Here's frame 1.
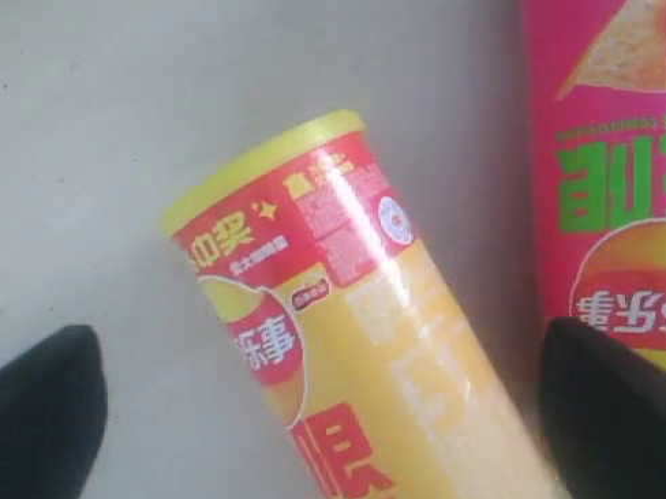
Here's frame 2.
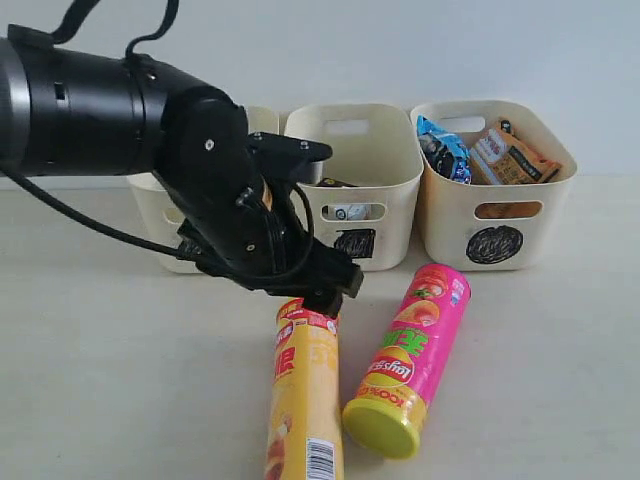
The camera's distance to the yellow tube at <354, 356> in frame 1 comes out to 169 millimeters.
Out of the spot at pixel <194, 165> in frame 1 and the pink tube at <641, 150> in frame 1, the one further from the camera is the spot at pixel <194, 165> in frame 1.
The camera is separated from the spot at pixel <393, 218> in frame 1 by 180 millimeters.
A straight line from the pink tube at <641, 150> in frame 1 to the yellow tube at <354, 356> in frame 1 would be 96 millimeters long.
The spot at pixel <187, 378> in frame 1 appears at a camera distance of 234 millimeters.
